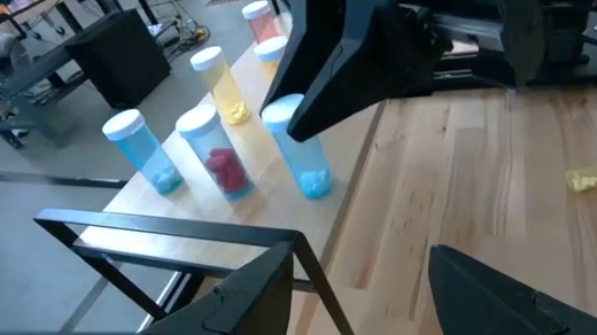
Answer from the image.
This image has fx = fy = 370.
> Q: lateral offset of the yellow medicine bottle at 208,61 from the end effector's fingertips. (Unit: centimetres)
11 centimetres left
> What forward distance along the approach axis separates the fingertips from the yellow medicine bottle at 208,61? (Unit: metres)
approximately 0.21 metres
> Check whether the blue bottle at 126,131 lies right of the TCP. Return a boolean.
false
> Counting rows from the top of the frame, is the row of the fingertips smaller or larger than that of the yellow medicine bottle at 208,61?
larger
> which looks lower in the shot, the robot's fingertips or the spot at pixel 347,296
the spot at pixel 347,296
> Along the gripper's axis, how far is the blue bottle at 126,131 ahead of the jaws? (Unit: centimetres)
approximately 14 centimetres
